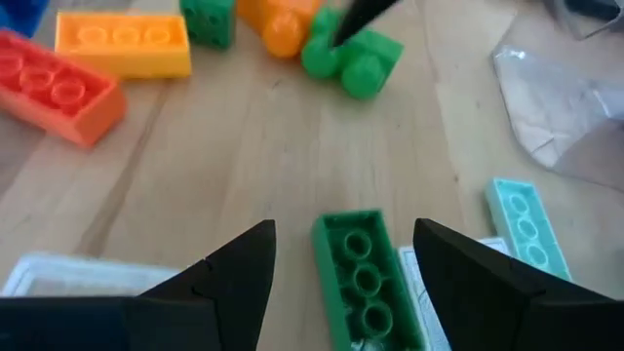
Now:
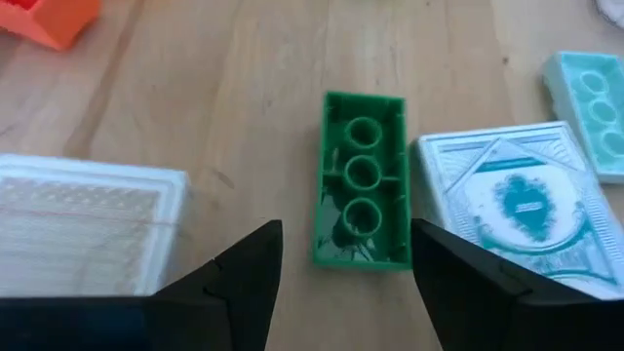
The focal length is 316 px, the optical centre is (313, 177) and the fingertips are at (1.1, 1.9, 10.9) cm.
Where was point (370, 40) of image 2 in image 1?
[355, 156]
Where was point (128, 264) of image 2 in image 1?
out of view
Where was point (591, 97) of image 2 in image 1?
[518, 216]
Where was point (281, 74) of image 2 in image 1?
[281, 180]
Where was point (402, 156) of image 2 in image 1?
[390, 259]
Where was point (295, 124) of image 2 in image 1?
[293, 226]
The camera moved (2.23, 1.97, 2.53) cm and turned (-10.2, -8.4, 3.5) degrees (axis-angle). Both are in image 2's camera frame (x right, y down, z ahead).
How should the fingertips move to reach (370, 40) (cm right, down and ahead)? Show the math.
Same point in image 1: (355, 156)
Lens distortion: small
With the camera's turn undone = (355, 156) rotated by (10.2, 8.4, -3.5) degrees = (402, 92)
Shift in y = 92 - 40 = 52 px
Pixels from centre = 92 - 177 = -85 px
Depth = (focal length * move down - pixels from centre * move ahead) / shift = (316 * 1.97 - (-85) * 2.53) / 52 = (622.52 - (-215.05)) / 52 = 837.57 / 52 = 16.1 cm
Right of the camera = (x - centre x) * depth / focal length = (370 - 313) * 16.1 / 316 = 2.9 cm
Down from the camera = (y - centre y) * depth / focal length = (40 - 177) * 16.1 / 316 = -7.0 cm
From the fingertips = (right, down, depth) - fingertips = (2.9, -7.0, 16.1) - (1.1, 1.9, 10.9) = (1.8, -8.9, 5.2) cm
Between the fingers? no
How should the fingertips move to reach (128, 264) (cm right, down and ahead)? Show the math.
Same point in image 1: out of view, so can't triangulate
Depth: about 9.5 cm
Right of the camera = (x - centre x) * depth / focal length = (128 - 313) * 9.5 / 316 = -5.6 cm
Down from the camera = (y - centre y) * depth / focal length = (264 - 177) * 9.5 / 316 = 2.6 cm
From the fingertips = (right, down, depth) - fingertips = (-5.6, 2.6, 9.5) - (1.1, 1.9, 10.9) = (-6.7, 0.7, -1.4) cm
Between the fingers? no
